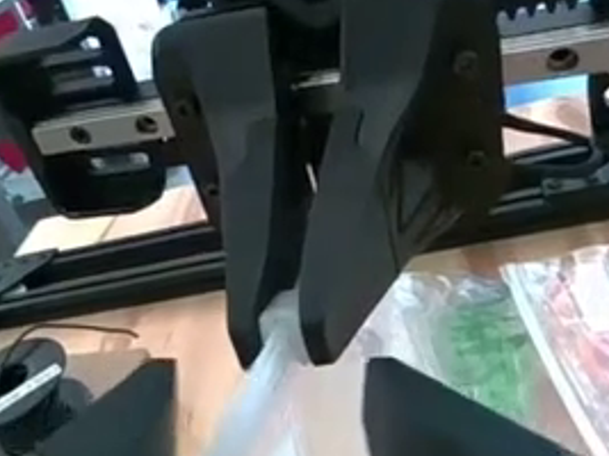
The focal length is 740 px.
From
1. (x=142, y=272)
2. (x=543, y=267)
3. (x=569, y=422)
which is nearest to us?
(x=569, y=422)

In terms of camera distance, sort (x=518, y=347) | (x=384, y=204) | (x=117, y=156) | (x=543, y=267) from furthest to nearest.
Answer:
(x=543, y=267) > (x=518, y=347) > (x=117, y=156) > (x=384, y=204)

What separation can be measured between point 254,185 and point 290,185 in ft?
0.046

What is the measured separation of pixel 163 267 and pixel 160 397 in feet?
1.591

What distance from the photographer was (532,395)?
1.179 ft

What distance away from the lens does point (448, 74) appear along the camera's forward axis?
16.0 cm

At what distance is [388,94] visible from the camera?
148 mm

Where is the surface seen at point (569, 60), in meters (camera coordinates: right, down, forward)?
(0.057, -0.036, 0.172)

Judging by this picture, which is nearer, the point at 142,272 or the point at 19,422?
the point at 19,422

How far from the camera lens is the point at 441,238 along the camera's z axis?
0.498 m

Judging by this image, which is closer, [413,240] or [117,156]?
[413,240]

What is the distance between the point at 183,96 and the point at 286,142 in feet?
0.098

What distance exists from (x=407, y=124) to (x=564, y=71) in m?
0.045

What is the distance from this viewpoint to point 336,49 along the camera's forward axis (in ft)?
0.591

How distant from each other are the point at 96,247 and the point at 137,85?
443 millimetres

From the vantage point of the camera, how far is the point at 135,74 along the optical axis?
20.0cm

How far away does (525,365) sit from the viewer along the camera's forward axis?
14.75 inches

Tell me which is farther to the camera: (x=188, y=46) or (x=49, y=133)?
(x=49, y=133)

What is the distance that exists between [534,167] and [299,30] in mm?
359

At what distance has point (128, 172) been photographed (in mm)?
213

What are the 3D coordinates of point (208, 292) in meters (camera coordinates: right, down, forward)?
(-0.072, 0.048, 0.542)

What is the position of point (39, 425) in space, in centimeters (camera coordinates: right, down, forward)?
(-13.7, 10.2, 36.2)

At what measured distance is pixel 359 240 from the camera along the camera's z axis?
133mm
